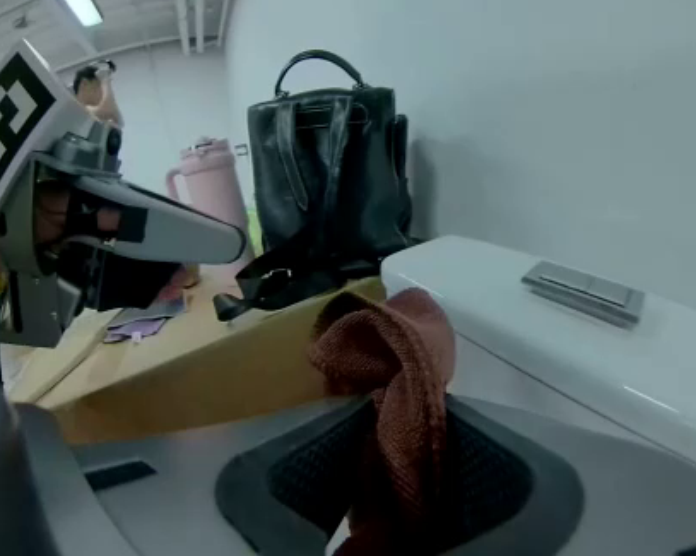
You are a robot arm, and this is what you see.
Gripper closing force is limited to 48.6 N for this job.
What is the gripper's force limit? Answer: 48.6 N
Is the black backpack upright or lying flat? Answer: The black backpack is standing upright.
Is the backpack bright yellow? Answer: No, the backpack is black.
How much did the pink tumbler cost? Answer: Can't tell from the photo.
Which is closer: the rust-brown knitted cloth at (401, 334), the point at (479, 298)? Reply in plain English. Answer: Looks like the rust-brown knitted cloth at (401, 334).
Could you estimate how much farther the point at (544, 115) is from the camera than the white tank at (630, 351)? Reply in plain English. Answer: It's 0.13 m farther away.
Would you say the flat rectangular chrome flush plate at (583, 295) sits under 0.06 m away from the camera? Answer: No
